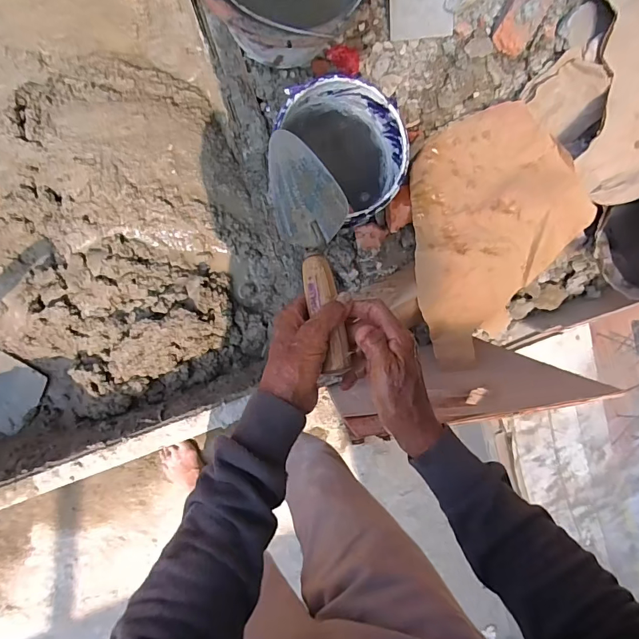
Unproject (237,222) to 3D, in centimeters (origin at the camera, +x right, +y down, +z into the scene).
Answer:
(-17.8, -21.0, 88.0)

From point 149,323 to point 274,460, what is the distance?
0.553 meters

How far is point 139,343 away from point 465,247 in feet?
2.082

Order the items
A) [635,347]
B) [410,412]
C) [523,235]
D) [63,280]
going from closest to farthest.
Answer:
[410,412]
[523,235]
[63,280]
[635,347]

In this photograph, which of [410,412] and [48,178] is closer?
[410,412]

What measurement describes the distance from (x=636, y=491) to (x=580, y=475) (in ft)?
0.664

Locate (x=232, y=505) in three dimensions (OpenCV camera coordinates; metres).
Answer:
(-0.066, 0.142, 0.309)

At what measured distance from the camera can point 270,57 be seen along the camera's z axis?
618mm

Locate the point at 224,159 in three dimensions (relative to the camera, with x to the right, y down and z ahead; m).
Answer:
(-0.205, -0.346, 0.877)

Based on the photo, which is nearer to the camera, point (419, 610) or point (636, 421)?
point (419, 610)

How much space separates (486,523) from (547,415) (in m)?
0.843

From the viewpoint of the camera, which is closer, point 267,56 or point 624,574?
point 267,56

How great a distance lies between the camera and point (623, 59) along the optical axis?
2.011 ft

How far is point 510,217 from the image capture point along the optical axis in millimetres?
683

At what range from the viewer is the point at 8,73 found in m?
0.874

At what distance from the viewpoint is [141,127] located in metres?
0.838

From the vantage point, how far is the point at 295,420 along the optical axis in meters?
0.357

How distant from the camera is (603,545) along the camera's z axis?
110.9 cm

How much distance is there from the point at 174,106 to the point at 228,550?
873 millimetres

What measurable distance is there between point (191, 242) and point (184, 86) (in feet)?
1.178

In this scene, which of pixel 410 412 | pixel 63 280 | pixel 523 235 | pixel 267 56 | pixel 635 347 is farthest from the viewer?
pixel 635 347

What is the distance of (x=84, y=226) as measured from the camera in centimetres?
82.0

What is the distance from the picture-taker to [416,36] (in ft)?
2.115
